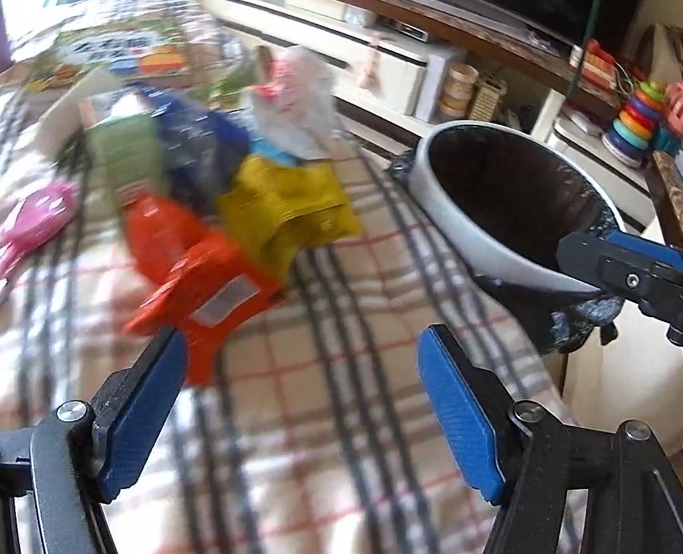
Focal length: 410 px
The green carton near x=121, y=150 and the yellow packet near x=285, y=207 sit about 9 centimeters from each other.
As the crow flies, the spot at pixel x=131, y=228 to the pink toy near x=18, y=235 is 9 centimeters.
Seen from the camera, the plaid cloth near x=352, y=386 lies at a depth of 20 centimeters.
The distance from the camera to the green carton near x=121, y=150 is 17 centimeters.
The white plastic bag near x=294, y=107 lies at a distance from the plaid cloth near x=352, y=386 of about 19 centimeters.
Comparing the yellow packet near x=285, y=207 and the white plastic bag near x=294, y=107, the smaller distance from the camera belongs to the yellow packet.
